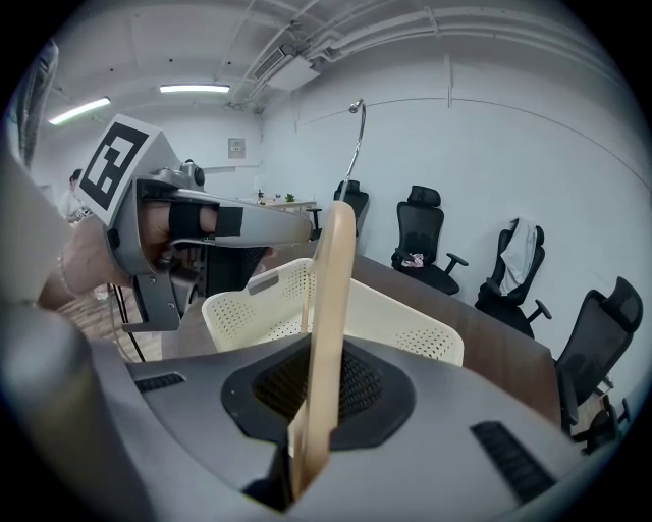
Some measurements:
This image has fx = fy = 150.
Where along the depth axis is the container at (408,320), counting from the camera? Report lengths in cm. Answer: roughly 25.6cm
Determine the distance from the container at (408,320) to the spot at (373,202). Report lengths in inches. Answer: roughly 74.4in
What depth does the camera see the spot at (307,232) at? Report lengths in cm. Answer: roughly 12.9cm
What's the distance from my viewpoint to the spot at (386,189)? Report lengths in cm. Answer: roughly 169.9cm
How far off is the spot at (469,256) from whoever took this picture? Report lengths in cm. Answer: roughly 120.8cm
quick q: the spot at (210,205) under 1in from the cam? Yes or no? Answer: no
